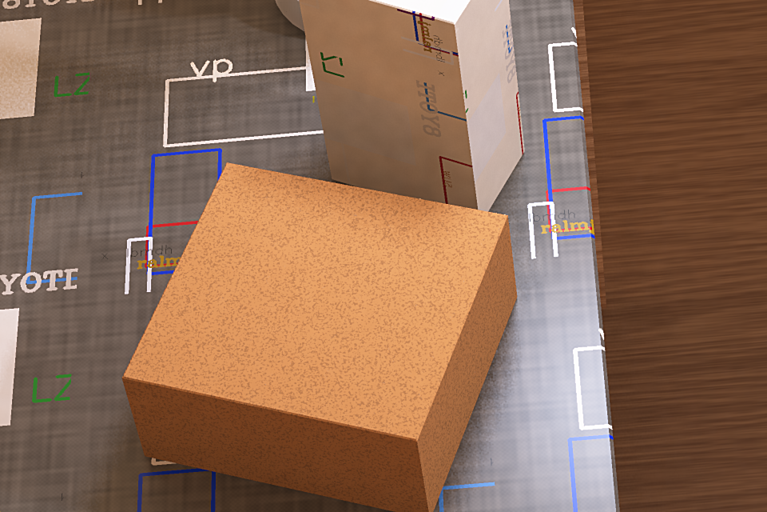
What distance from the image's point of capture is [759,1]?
279.0 cm

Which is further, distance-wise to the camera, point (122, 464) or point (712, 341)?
point (712, 341)

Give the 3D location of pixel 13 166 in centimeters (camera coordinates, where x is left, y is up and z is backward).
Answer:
(22.7, 5.5, -175.7)

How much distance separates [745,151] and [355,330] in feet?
3.87

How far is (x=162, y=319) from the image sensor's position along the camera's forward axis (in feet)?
5.15

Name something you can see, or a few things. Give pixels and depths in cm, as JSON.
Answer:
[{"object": "box", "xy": [323, 338], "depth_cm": 154.9}]

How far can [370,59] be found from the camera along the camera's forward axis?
1615 mm

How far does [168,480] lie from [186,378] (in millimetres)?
78

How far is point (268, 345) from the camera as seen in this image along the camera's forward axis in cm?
155.1

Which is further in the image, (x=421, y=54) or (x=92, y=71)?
(x=92, y=71)

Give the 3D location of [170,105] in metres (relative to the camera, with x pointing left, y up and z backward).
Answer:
(0.132, 0.093, -1.776)

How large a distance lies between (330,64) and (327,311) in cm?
15.8

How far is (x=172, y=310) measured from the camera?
1.57 meters

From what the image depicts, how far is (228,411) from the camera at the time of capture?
153.8cm

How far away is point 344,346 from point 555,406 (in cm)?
13.2

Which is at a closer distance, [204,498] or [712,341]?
[204,498]

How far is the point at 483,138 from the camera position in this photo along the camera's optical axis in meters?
1.65

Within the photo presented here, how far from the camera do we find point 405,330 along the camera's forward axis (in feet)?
5.08
